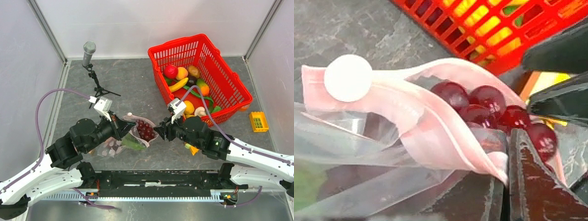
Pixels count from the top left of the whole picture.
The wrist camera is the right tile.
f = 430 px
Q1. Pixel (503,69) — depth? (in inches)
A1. 17.7 inches

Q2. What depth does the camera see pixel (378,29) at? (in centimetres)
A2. 46.4 centimetres

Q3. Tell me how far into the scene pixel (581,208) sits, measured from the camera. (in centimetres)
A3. 8.1 centimetres

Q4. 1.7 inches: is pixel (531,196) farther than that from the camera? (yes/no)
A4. Yes

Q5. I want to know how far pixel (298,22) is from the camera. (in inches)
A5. 17.0 inches

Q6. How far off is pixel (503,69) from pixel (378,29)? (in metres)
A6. 0.138 metres

